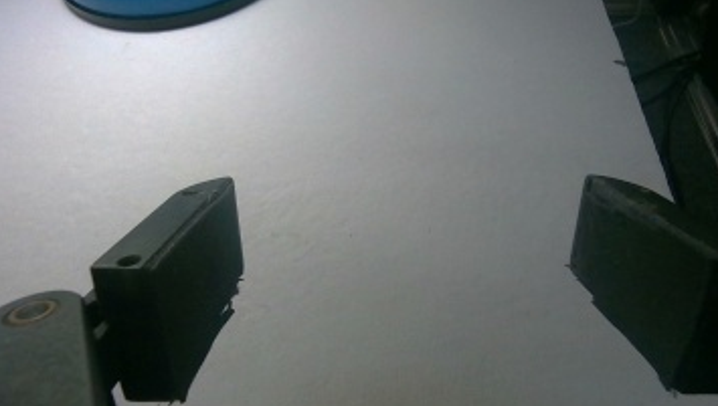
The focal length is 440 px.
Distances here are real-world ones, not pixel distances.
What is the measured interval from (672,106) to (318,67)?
127.8 cm

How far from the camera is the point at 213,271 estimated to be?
8.6 centimetres

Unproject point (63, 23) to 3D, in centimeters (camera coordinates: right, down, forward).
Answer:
(-16.2, -9.9, 24.6)

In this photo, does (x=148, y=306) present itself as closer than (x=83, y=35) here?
Yes

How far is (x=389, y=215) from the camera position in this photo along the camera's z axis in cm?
16.4

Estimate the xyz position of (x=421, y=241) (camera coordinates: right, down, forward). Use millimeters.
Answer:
(23, 14, 157)

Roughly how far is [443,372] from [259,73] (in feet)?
0.510

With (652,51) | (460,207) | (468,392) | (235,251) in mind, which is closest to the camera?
(235,251)

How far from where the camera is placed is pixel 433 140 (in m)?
0.181

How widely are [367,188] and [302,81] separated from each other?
0.068 m

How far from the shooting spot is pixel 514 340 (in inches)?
5.35

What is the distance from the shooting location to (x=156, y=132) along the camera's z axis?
19.6 cm

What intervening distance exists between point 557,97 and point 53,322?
0.191 meters

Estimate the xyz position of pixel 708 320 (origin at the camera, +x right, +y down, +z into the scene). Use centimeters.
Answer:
(5.3, 1.8, 6.4)

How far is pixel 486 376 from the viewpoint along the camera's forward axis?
13.1 cm

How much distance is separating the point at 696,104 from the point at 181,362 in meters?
1.415

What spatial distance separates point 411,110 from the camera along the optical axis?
191mm

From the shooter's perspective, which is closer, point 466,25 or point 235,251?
point 235,251

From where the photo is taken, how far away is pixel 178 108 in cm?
20.3

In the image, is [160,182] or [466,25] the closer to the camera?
[160,182]

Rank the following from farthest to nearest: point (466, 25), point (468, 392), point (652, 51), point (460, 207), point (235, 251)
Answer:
point (652, 51) → point (466, 25) → point (460, 207) → point (468, 392) → point (235, 251)

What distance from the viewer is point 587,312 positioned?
5.44 inches

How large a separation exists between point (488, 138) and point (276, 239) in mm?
94
